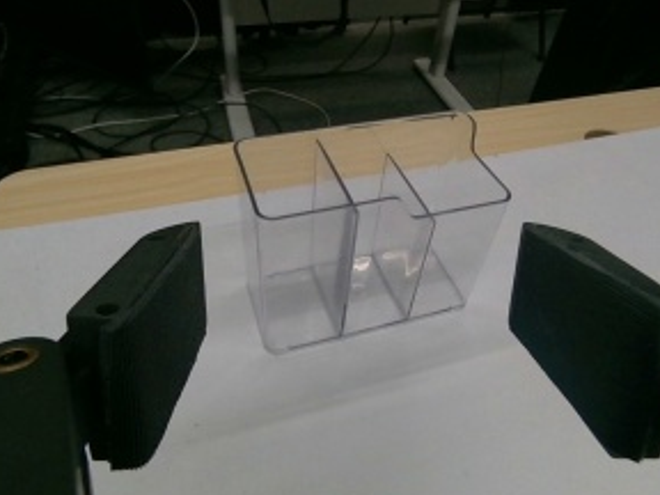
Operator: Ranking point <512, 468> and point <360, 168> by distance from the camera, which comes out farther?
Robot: Point <360, 168>
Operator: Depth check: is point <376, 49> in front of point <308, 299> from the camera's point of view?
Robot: Nope
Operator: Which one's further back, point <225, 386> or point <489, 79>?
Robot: Point <489, 79>
